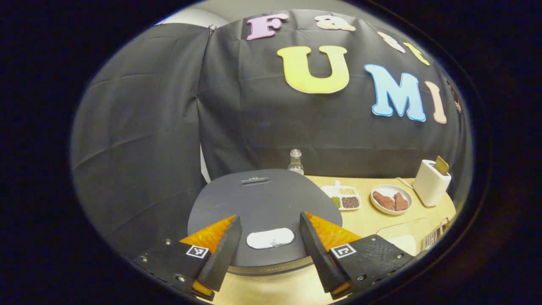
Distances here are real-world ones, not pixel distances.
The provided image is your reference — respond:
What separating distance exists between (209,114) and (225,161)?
347mm

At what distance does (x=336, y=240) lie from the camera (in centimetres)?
7.9

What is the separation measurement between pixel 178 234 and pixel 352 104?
4.321 ft

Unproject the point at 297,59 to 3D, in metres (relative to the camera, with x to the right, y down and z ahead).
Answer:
(0.122, -0.506, 0.476)

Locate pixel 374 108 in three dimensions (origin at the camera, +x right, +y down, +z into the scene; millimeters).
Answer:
(468, -237, 447)

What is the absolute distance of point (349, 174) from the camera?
0.595 m

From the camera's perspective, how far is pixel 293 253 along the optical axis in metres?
0.098

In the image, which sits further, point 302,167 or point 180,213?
point 180,213

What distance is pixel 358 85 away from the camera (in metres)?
0.440

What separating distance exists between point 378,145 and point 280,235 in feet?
2.087

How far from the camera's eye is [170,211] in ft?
1.899

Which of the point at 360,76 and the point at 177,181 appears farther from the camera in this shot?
the point at 177,181

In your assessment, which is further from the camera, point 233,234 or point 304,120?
point 304,120

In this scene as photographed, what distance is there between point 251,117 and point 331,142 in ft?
1.363

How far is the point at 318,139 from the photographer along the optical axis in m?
0.595

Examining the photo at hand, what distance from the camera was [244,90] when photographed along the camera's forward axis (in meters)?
0.611

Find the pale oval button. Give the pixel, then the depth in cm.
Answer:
[270,238], 12.0 cm

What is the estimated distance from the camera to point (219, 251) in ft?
0.234
